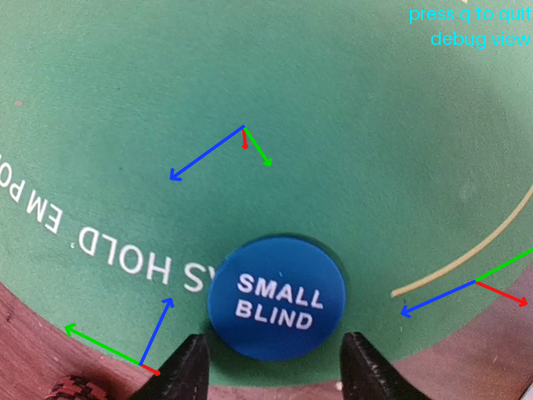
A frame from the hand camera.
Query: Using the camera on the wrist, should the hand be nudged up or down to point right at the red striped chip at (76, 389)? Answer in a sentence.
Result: Going by the hand-eye camera, the hand must shift toward the red striped chip at (76, 389) down.
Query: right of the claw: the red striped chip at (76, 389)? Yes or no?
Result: No.
